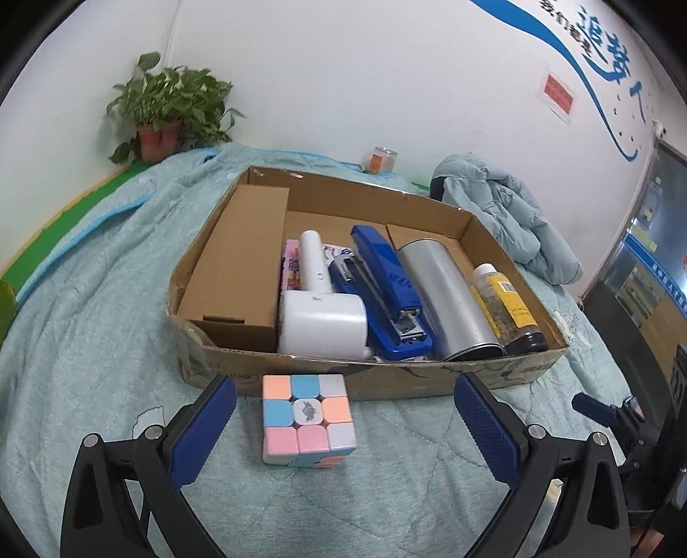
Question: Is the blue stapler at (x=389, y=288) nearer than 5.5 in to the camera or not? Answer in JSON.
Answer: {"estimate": false}

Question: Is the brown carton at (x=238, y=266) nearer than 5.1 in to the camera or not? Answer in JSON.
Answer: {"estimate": false}

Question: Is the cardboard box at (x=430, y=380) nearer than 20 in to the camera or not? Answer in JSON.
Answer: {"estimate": true}

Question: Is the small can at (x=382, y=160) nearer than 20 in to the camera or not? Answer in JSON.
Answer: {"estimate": false}

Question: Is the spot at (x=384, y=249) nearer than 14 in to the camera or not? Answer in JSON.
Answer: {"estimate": true}

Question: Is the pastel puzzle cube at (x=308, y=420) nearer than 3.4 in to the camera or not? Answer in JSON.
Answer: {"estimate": false}

